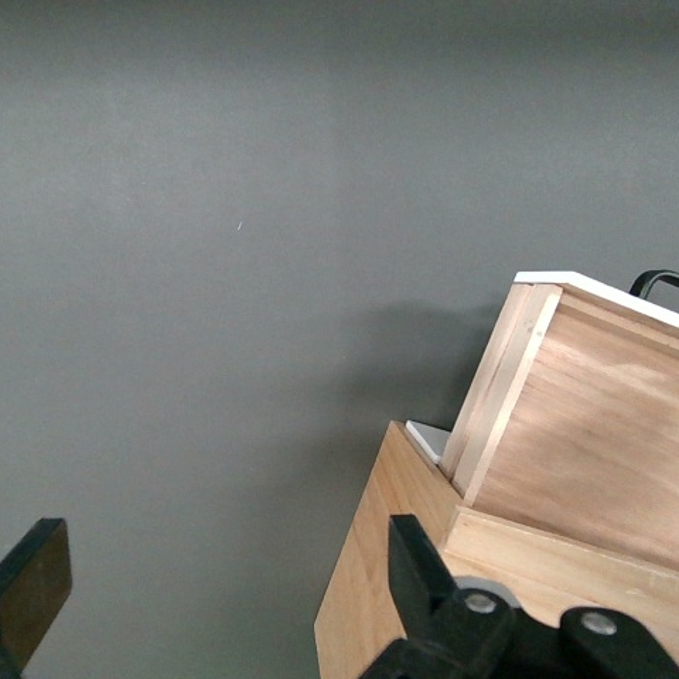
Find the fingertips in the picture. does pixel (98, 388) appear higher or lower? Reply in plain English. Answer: In the picture, pixel (98, 388) appears higher than the fingertips.
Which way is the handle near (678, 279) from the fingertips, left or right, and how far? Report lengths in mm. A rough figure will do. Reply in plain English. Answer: In the left-right direction, the handle near (678, 279) is displaced from the claw by 327 mm right.
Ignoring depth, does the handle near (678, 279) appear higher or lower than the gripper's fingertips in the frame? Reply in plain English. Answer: The handle near (678, 279) is higher in the frame.
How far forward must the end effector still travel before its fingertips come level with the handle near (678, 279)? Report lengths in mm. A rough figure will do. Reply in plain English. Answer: Projected onto the approach axis, the distance from the fingertips to the handle near (678, 279) comes to 264 mm.
